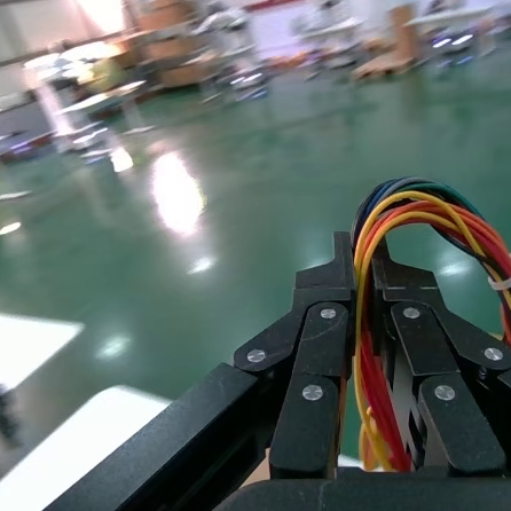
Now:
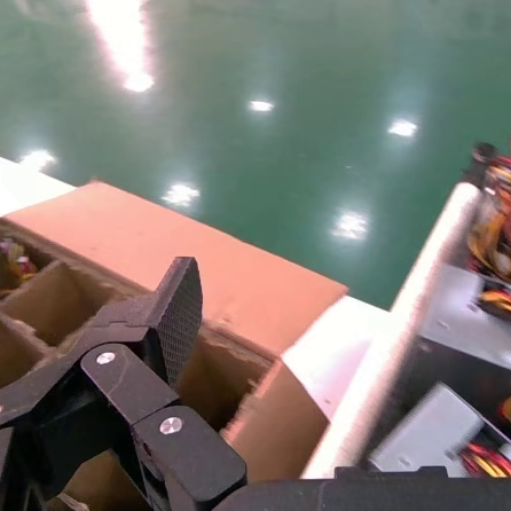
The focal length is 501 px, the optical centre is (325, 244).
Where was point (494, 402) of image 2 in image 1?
out of view
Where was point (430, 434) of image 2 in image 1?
out of view
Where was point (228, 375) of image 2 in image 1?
out of view
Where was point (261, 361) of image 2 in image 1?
out of view
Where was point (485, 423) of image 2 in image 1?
out of view
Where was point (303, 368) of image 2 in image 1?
out of view
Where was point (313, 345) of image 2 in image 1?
out of view
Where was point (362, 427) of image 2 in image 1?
out of view
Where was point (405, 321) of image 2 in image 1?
out of view
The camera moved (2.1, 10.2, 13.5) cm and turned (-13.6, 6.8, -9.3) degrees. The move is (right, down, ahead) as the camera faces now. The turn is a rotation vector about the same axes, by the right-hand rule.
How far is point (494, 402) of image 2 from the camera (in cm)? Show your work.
Match in image 1: out of view, so can't triangulate
Depth by eye ≈ 34.9 cm
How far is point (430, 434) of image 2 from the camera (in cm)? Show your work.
Match in image 1: out of view, so can't triangulate
Depth by eye ≈ 27.9 cm
